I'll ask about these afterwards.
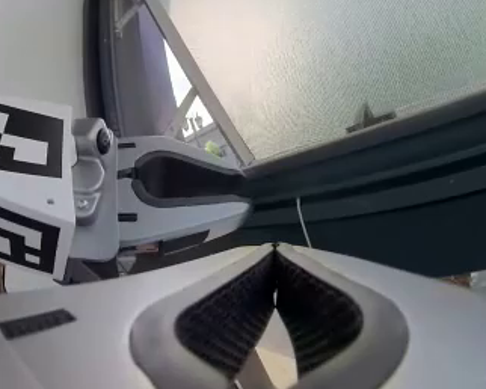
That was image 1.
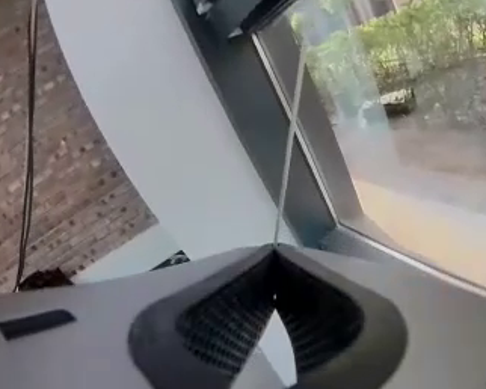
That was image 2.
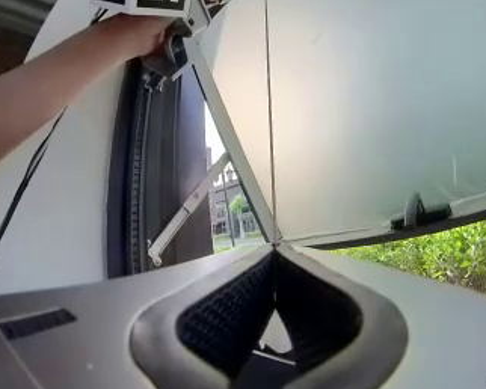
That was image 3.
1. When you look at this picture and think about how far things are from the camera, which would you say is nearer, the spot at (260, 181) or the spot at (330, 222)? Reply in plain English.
The spot at (330, 222) is in front.
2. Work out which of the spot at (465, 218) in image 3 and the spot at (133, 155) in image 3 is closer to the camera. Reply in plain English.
Pretty sure it's the spot at (465, 218) in image 3.
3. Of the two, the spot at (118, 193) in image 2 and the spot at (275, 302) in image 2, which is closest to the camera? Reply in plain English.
The spot at (275, 302) in image 2, by the look of it.
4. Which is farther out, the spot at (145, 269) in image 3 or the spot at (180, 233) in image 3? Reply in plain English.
That's the spot at (180, 233) in image 3.
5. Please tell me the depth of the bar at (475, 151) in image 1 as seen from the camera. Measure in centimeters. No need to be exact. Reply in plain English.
I'd estimate 10 centimetres.
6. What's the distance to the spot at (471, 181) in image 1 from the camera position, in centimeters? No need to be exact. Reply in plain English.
The depth is 10 centimetres.
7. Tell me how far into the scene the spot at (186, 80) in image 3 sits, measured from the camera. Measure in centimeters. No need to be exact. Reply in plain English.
Approximately 61 centimetres.
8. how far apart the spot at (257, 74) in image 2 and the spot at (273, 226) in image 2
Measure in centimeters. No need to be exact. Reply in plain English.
That's roughly 40 centimetres.
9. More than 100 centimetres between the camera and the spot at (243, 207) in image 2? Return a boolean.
false
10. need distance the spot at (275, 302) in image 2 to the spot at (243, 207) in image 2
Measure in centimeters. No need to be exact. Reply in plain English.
That's roughly 46 centimetres.
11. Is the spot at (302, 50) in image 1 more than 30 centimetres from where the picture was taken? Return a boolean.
true
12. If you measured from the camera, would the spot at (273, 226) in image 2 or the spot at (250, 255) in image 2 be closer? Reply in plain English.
The spot at (250, 255) in image 2 is closer.
